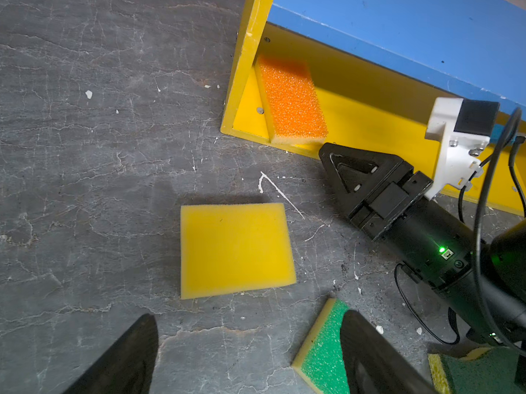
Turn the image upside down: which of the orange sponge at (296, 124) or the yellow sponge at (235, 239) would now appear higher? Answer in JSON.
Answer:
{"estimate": "the yellow sponge"}
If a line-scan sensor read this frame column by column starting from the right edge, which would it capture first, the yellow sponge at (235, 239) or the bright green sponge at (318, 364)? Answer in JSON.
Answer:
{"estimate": "the bright green sponge"}
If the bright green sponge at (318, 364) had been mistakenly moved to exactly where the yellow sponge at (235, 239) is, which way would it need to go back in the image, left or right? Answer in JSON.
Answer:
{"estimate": "right"}
